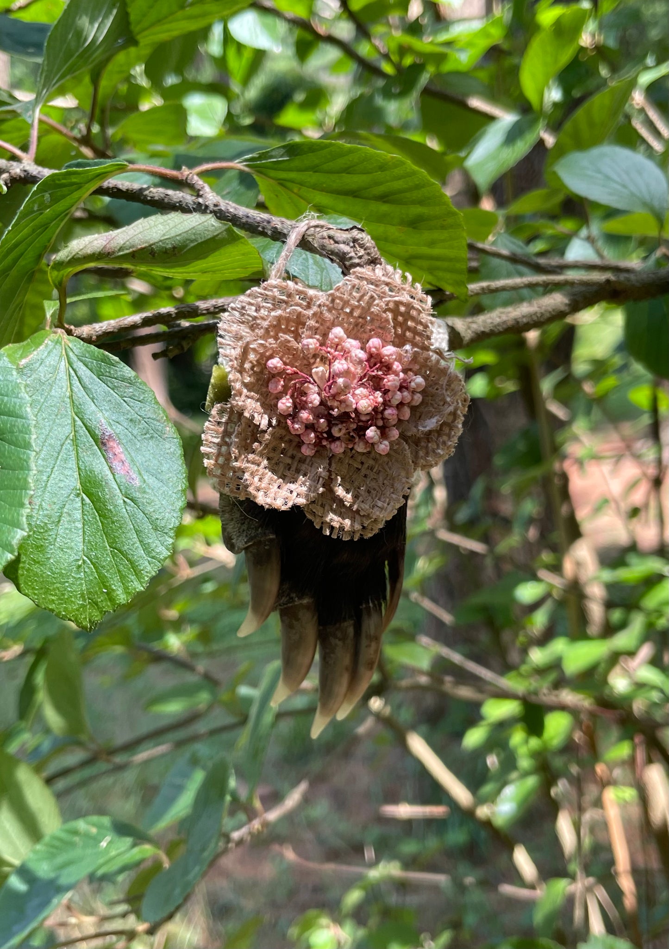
How big is the burlap flower ornament at (327,462) along its longest side? Measure in inches.
5.5

Determine the physical width of the burlap flower ornament at (327,462). Measure in inches.
2.7

Do you know how wide the pink bead cluster is? Measure in inches.
1.6

What's the biggest dimension of the green leaf at (371,202)? Measure in inches.
2.8

What is the true 3D distance from the pink bead cluster at (346,393) to the burlap flower ornament at (327,462)? Measure in inches.
0.8

